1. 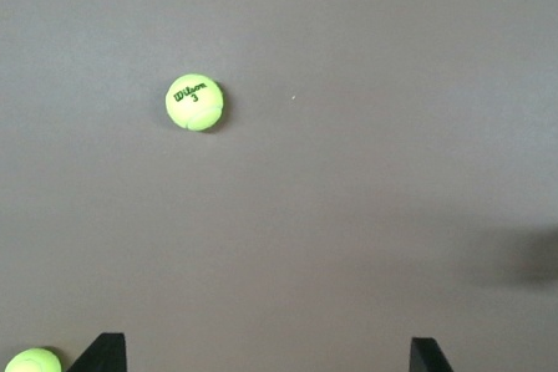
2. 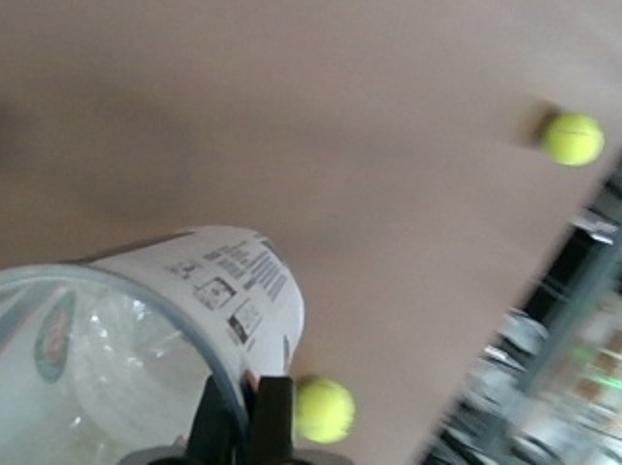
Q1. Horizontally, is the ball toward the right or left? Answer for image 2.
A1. right

